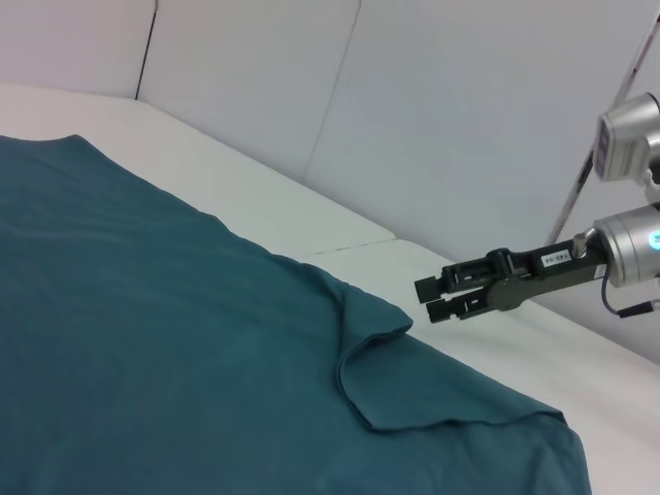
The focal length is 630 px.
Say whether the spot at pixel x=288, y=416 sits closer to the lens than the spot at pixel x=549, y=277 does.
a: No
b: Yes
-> b: Yes
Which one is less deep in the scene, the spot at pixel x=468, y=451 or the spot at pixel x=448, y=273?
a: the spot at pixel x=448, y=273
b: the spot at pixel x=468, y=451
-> b: the spot at pixel x=468, y=451
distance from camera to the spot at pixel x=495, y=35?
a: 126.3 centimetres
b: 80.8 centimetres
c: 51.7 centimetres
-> b: 80.8 centimetres
